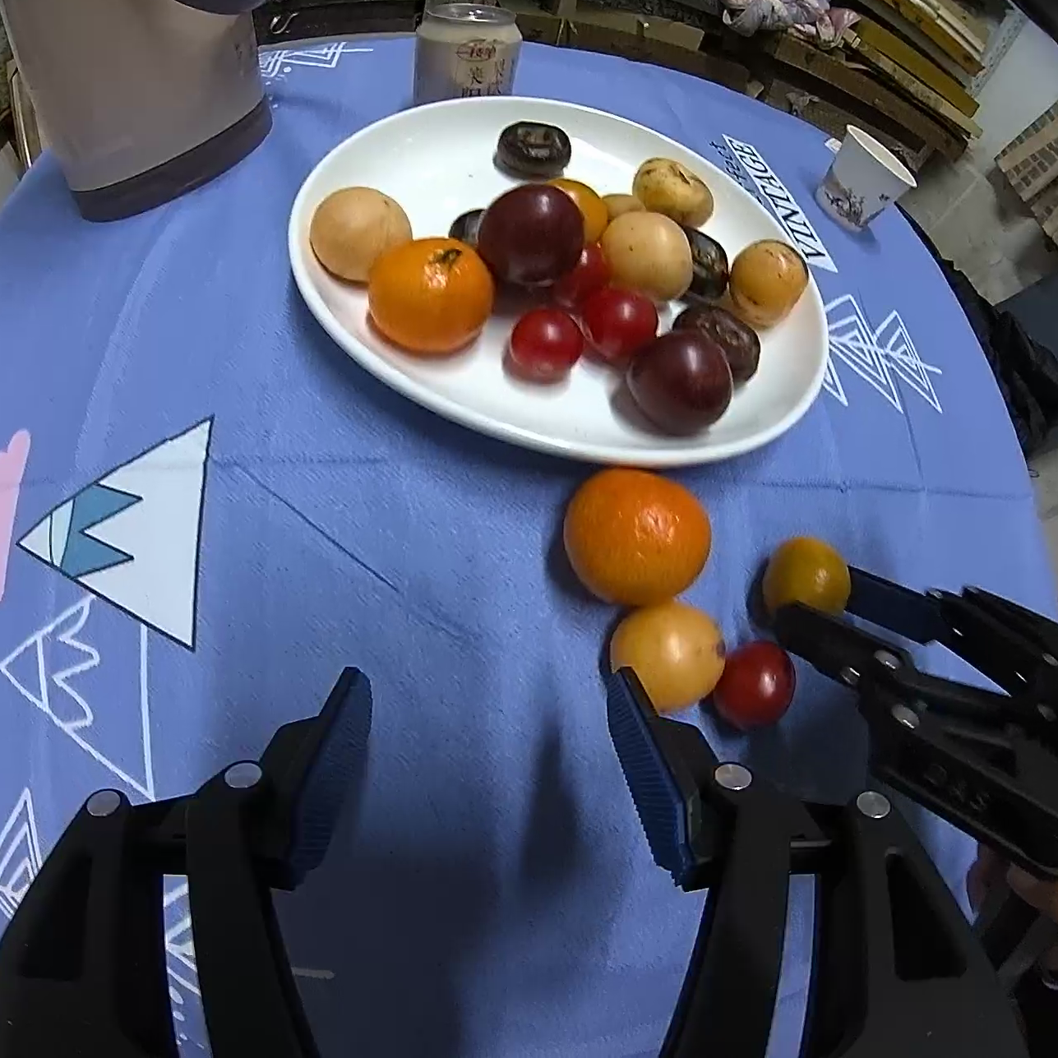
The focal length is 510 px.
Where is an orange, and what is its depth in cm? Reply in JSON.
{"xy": [636, 536], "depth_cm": 14.1}
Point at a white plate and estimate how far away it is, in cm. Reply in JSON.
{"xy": [431, 158], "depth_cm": 21.9}
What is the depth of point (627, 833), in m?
0.159
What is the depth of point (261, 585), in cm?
16.7
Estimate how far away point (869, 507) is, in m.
0.210
